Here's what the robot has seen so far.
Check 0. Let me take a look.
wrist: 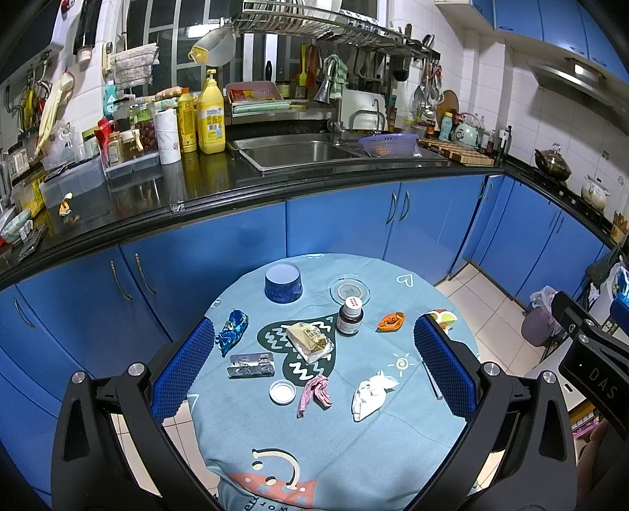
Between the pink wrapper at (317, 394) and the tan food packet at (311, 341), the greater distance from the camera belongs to the tan food packet.
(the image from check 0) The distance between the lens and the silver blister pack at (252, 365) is 35.0cm.
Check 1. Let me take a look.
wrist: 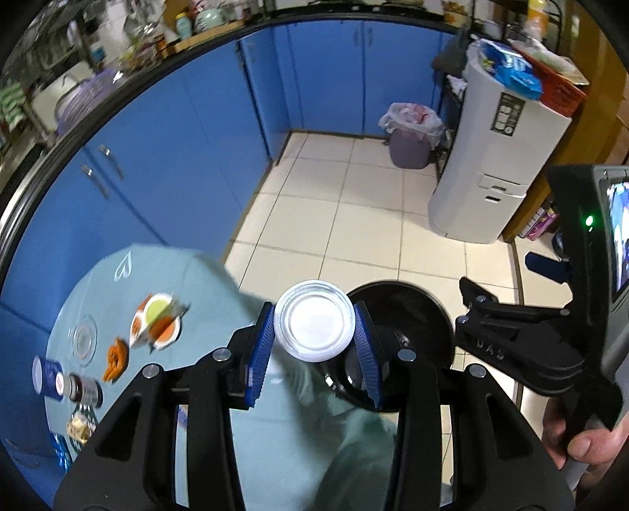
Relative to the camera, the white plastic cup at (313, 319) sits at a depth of 11.9cm.
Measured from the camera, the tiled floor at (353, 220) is 103.4cm away.
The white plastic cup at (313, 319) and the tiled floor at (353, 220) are 94.7cm apart.
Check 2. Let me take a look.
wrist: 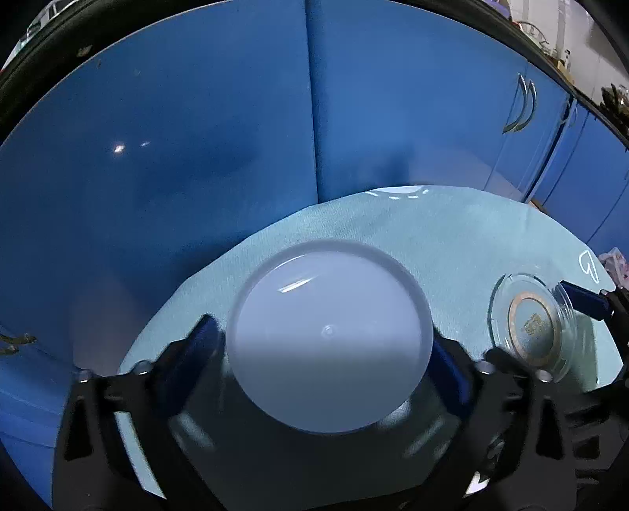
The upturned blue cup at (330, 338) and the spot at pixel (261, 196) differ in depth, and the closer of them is the upturned blue cup at (330, 338).
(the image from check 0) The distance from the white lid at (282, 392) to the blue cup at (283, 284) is 20.2cm.
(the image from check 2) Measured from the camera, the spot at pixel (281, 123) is 12.6cm away.
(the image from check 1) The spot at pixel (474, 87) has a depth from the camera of 45.2cm.
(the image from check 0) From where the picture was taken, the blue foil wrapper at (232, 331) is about 39.1cm away.
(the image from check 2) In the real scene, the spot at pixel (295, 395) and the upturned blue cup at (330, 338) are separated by 2.1cm, point to point.
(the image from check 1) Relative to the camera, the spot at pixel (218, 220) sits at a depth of 88.7cm.
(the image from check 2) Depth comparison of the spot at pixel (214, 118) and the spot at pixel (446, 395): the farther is the spot at pixel (214, 118).
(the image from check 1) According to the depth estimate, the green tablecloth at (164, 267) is 28.6cm from the camera.
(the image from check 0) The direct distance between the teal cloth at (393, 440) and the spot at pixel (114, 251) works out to 59.1cm.
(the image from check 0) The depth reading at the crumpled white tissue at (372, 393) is 31.2cm.
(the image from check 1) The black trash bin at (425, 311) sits 40.5cm from the camera.
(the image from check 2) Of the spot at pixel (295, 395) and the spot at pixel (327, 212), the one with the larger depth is the spot at pixel (327, 212).
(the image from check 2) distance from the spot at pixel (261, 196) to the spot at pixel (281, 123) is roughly 5.2cm
